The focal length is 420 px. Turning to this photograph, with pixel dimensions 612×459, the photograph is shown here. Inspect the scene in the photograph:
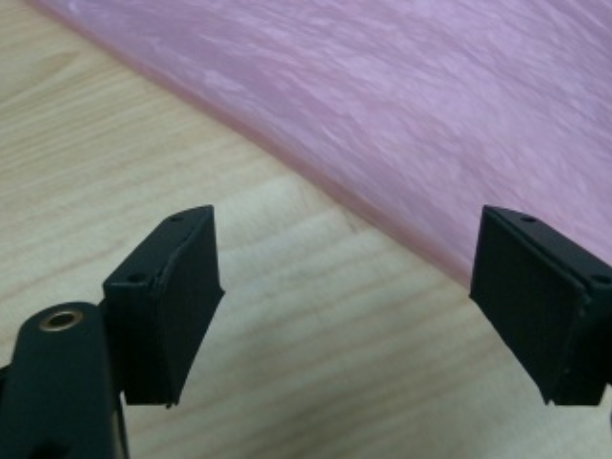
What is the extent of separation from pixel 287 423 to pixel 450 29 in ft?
0.540

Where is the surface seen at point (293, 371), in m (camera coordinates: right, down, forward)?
(-0.003, 0.040, 0.116)

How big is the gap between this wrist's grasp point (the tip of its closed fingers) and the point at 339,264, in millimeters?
18

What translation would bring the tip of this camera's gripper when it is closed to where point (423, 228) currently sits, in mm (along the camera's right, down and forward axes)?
(26, -7, 22)

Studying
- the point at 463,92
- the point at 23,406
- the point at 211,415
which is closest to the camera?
the point at 23,406

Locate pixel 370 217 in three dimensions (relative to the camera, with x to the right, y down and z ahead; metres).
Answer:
(0.021, -0.004, 0.136)

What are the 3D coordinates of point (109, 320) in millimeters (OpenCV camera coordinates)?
(-33, 15, 69)

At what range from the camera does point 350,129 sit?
152 mm

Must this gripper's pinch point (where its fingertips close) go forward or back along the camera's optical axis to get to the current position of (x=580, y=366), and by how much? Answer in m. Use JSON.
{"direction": "back", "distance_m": 0.043}

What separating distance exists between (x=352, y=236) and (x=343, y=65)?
0.075 meters

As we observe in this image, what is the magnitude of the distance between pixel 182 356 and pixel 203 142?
0.092 metres

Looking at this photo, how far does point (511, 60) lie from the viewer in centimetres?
16.5

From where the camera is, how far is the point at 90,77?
0.544 feet

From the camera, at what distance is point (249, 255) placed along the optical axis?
0.131m

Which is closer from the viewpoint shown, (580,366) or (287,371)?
(580,366)

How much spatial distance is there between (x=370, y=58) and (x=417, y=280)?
3.71 inches

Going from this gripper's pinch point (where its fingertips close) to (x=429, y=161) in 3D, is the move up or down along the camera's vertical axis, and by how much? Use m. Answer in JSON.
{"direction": "up", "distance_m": 0.030}

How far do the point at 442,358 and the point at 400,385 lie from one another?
14 mm

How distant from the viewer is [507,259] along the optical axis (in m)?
0.086

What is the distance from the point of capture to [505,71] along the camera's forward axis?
0.534 ft

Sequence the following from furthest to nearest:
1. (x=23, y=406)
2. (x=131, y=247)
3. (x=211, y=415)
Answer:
(x=131, y=247) → (x=211, y=415) → (x=23, y=406)

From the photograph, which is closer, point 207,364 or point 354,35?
point 207,364

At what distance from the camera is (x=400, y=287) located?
0.413 ft

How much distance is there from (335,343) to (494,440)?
48mm

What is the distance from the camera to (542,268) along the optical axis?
0.076 m

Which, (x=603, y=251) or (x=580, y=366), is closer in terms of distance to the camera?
(x=580, y=366)

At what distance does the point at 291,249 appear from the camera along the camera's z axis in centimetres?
13.2
